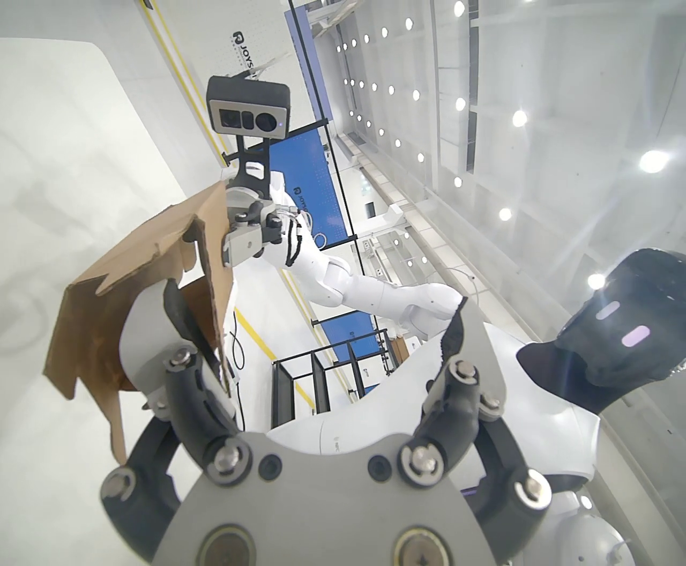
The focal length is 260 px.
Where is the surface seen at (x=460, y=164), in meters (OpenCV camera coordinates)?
(2.334, -2.168, 4.431)

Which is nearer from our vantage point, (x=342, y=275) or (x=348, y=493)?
(x=348, y=493)

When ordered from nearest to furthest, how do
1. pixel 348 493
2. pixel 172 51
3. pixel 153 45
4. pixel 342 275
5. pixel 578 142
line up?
pixel 348 493
pixel 342 275
pixel 153 45
pixel 172 51
pixel 578 142

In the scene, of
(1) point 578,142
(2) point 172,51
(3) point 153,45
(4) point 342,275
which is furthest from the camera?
(1) point 578,142

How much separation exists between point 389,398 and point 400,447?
470 mm

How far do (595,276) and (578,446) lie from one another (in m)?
3.951

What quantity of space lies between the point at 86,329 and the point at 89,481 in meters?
0.241

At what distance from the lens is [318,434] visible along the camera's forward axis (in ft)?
1.797

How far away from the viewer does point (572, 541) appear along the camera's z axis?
0.889 feet

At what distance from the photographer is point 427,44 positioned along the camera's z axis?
12.859ft

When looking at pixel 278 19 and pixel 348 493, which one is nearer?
pixel 348 493

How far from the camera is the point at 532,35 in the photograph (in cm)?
254.7

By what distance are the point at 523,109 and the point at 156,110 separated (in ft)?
13.165

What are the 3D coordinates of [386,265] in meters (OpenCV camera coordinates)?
(1.343, -0.510, 5.925)

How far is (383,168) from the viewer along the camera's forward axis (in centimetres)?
656.0

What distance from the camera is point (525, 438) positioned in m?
0.337

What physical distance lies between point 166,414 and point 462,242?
5.679 metres

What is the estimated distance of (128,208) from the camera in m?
0.410

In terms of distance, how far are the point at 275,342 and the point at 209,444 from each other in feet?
8.578

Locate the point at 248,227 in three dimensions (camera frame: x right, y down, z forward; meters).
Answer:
(-0.063, -0.048, 0.203)

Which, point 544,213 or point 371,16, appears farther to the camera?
point 371,16

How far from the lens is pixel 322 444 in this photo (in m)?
0.525

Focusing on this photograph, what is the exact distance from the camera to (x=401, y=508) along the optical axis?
0.052 m
